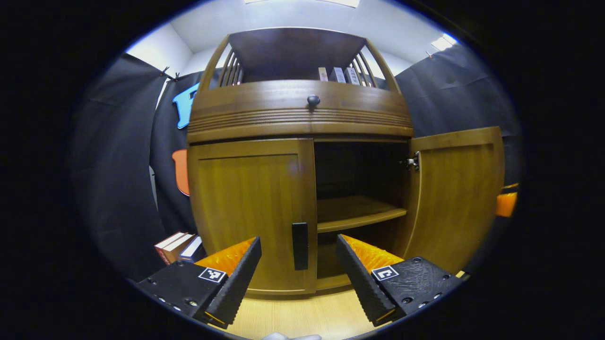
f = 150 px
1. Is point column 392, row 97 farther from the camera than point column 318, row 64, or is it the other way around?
Point column 318, row 64
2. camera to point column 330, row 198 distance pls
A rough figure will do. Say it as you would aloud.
Fifty-seven centimetres
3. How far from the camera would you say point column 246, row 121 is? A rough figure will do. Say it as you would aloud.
Twenty-seven centimetres
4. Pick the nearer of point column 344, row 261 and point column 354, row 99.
Point column 344, row 261
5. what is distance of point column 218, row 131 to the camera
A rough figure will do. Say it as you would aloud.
Twenty-six centimetres
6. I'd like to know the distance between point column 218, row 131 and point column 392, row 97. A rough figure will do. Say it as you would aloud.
Forty-four centimetres
